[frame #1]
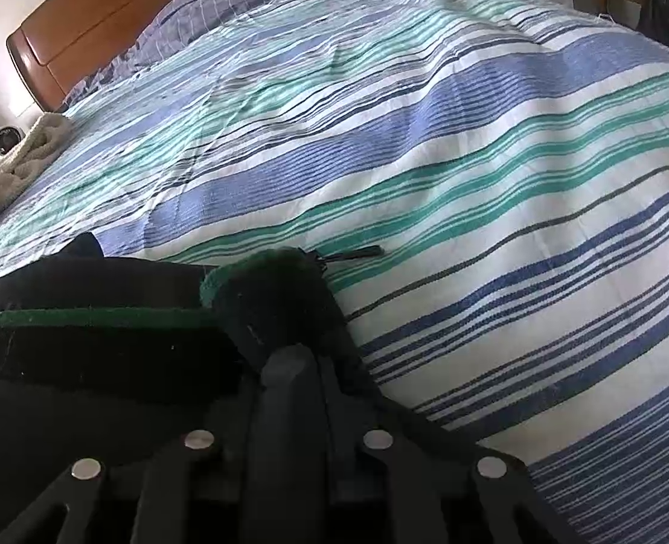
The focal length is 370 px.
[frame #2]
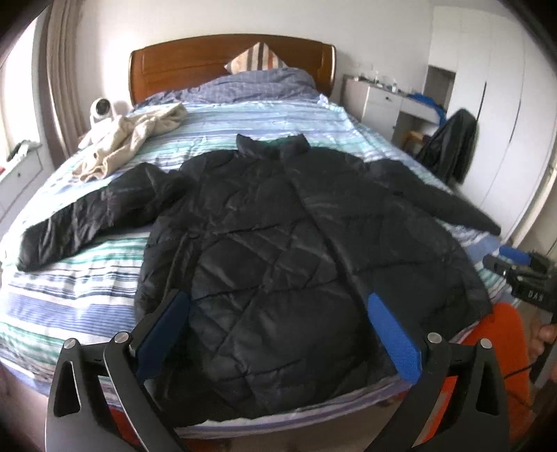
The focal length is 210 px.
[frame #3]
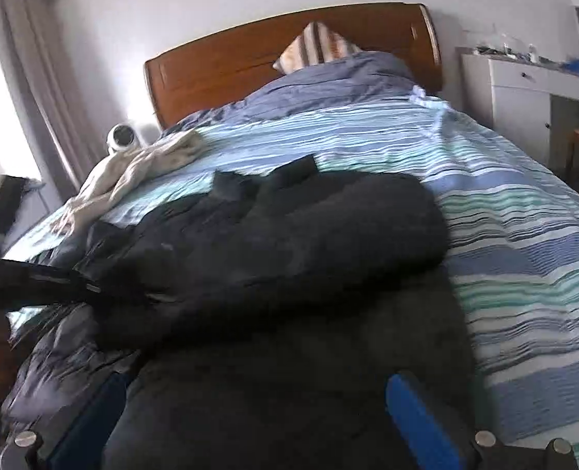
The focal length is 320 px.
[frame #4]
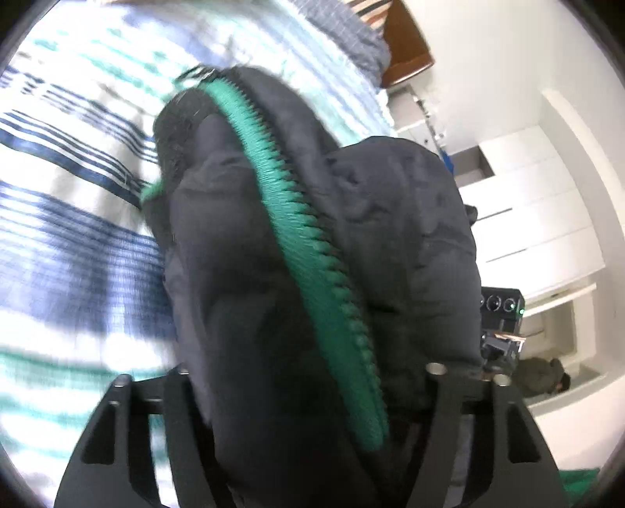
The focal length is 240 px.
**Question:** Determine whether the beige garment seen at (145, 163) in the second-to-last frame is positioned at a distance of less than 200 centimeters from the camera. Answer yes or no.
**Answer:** Yes.

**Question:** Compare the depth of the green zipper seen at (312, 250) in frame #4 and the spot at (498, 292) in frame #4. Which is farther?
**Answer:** The spot at (498, 292) in frame #4.

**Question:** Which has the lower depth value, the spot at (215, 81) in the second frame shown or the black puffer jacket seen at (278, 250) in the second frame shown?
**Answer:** The black puffer jacket seen at (278, 250) in the second frame shown.

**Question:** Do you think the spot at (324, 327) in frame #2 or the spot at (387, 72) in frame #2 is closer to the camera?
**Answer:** The spot at (324, 327) in frame #2.

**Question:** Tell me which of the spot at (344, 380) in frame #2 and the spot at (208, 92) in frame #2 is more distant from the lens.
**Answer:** The spot at (208, 92) in frame #2.

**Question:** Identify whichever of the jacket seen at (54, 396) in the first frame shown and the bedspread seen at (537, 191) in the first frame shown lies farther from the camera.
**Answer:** The bedspread.

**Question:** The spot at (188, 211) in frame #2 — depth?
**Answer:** About 34.3 centimeters.

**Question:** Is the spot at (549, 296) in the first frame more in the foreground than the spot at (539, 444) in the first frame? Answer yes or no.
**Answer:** No.

